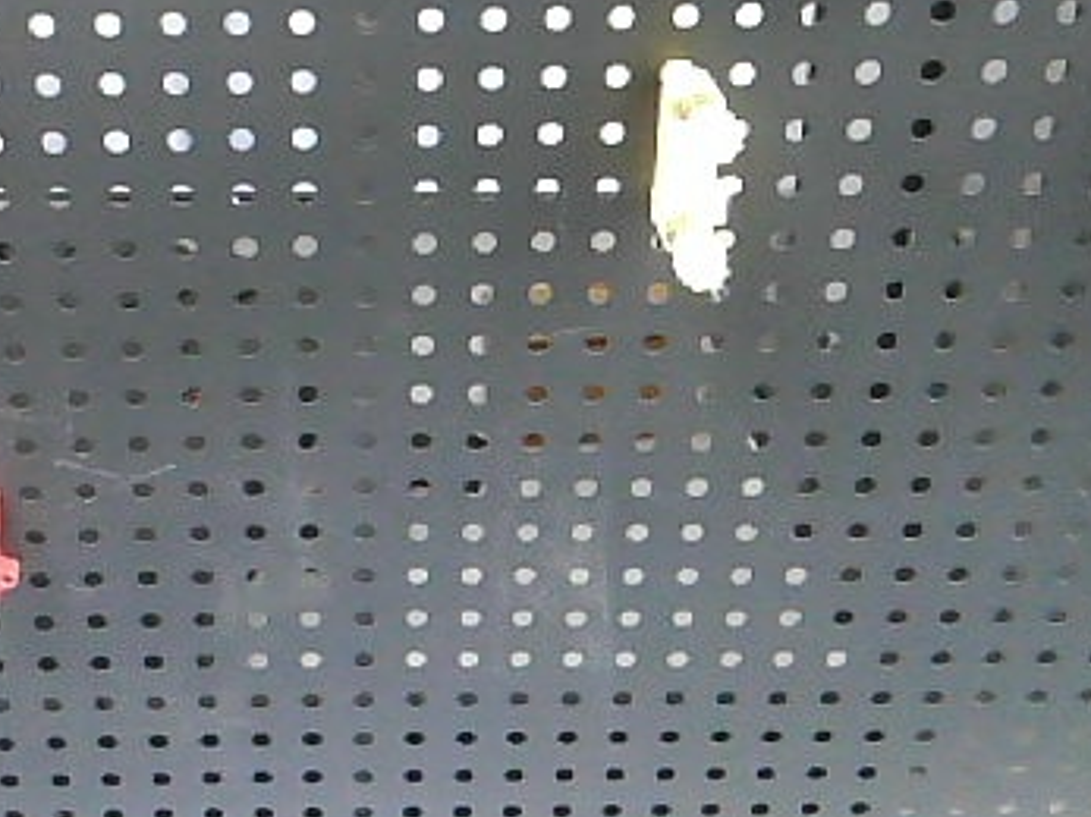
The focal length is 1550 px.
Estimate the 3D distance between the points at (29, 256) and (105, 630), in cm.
12.8
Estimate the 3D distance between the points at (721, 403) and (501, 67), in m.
0.119
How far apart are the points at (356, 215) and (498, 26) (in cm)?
6.3
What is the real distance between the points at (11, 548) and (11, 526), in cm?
0.7
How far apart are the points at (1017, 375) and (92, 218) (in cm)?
25.8
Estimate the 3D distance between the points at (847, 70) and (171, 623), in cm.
25.0
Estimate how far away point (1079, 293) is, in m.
0.420
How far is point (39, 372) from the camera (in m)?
0.422
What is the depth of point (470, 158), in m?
0.398
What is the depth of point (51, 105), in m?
0.387
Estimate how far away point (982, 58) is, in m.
0.391
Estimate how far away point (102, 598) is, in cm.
45.7
